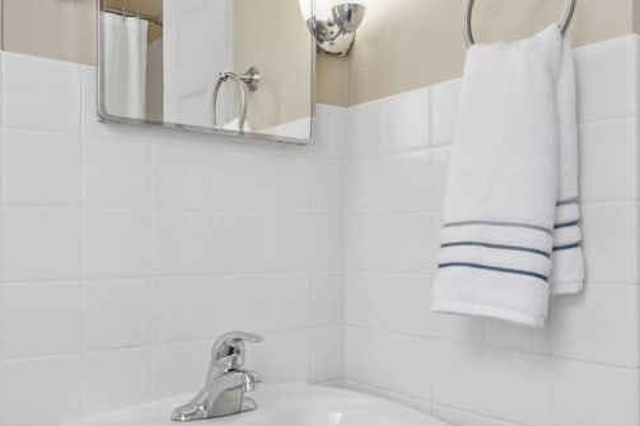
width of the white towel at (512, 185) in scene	15.4 cm
